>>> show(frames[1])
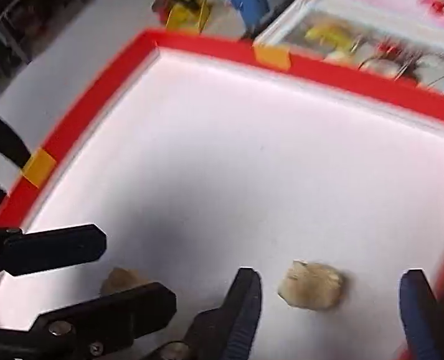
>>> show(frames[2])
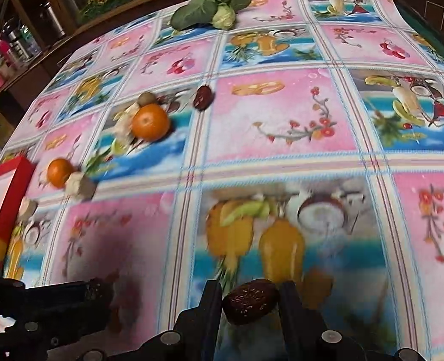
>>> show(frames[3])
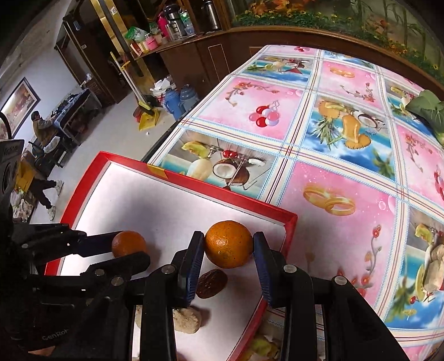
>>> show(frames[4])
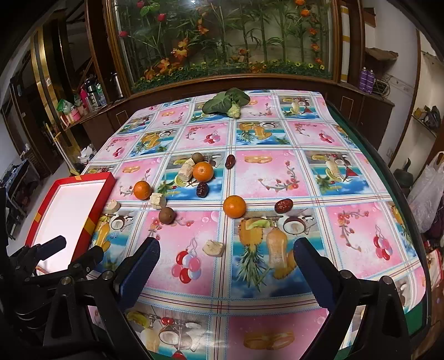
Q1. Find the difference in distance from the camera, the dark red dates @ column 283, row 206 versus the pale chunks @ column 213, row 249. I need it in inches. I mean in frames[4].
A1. Around 1.2 inches.

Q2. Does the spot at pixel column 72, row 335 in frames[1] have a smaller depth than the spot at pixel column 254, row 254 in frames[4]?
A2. Yes.

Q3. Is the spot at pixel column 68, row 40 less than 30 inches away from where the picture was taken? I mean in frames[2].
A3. No.

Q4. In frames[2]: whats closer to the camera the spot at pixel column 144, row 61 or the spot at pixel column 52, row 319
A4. The spot at pixel column 52, row 319.

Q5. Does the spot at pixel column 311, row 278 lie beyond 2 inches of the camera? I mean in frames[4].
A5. Yes.

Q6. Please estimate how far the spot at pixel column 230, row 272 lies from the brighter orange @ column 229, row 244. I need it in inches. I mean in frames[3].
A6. Around 1.4 inches.

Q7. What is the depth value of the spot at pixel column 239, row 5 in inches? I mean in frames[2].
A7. Around 15.5 inches.

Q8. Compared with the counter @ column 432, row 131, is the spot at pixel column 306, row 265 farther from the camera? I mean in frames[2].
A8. No.

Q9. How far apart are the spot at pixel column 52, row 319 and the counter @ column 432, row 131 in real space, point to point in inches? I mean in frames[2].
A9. Around 12.2 inches.

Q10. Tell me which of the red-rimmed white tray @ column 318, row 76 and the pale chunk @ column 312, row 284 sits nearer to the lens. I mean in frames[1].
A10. The pale chunk.

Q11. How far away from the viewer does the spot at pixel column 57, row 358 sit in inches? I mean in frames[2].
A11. Around 5.7 inches.

